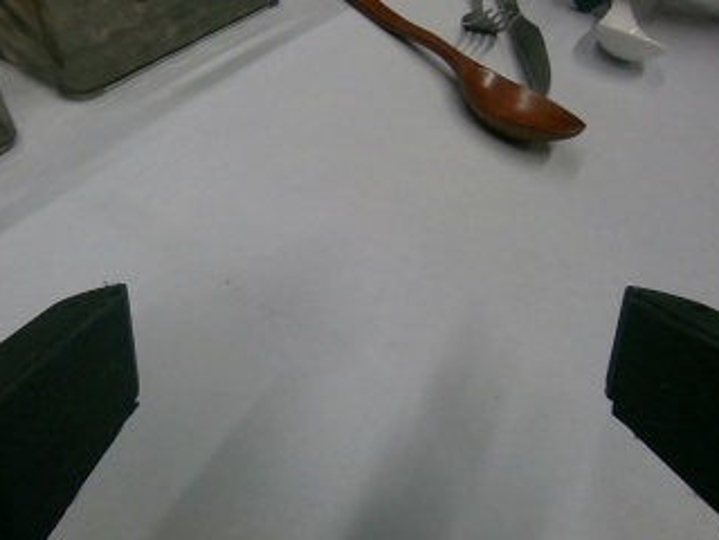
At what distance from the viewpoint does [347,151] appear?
20.9cm

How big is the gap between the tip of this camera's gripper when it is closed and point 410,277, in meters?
0.060

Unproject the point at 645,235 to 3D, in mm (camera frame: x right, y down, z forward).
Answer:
(120, -15, 212)

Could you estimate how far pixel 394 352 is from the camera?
153 mm

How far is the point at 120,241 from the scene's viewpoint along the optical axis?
157mm

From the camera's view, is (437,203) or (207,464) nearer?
(207,464)

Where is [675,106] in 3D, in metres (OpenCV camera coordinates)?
(0.181, -0.094, 0.290)

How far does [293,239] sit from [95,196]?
0.237ft

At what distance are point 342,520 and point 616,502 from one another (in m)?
0.076

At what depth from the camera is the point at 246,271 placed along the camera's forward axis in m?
0.160

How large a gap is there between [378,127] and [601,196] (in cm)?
10.4

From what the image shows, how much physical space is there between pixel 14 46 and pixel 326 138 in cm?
13.4

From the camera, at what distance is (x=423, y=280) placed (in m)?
0.173

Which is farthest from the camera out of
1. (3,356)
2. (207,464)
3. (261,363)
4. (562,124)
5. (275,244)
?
(562,124)

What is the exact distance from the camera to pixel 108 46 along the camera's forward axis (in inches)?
7.59

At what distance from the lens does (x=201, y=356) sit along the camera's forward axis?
13.8 cm

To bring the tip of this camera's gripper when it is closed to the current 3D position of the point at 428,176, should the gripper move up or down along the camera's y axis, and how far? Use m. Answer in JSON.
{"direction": "up", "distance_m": 0.047}

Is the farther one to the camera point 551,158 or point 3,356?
point 551,158

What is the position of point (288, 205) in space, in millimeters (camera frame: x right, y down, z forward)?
(-27, -24, 183)

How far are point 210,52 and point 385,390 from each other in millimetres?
189

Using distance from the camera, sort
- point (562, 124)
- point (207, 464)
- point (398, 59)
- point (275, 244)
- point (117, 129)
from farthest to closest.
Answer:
point (398, 59), point (562, 124), point (117, 129), point (275, 244), point (207, 464)

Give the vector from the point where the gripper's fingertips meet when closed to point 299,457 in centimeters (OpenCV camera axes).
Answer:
(-1.8, 4.2, 1.3)

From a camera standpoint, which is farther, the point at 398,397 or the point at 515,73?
the point at 515,73

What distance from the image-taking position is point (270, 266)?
164 millimetres

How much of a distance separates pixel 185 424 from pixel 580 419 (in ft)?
0.378

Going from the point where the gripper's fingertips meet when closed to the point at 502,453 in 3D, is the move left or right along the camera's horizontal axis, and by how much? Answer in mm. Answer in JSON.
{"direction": "right", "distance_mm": 38}

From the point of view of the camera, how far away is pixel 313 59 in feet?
0.823
